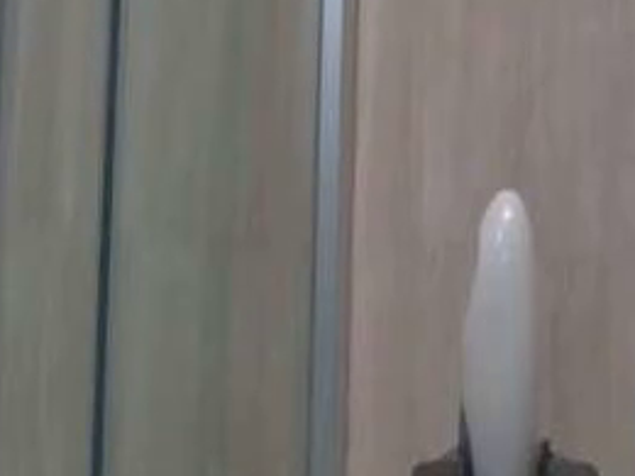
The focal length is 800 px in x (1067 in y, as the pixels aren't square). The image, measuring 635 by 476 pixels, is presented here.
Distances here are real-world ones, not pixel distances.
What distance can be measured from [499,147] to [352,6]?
20.5 cm

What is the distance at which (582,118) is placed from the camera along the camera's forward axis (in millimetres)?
788

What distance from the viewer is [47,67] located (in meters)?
0.967

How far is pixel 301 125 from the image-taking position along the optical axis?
0.829 metres

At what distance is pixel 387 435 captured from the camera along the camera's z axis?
82.4cm

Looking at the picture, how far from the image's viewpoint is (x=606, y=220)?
2.508ft

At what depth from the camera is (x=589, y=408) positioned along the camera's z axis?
2.457 ft

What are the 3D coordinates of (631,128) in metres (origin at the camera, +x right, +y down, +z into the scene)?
(0.319, -0.085, 0.767)

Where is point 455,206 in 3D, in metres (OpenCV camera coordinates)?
(0.146, -0.026, 0.828)

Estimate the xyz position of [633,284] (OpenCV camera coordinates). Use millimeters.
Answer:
(314, 35, 748)

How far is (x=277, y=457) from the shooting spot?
81.0 cm

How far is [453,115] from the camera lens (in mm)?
842

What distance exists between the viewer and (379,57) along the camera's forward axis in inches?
34.75
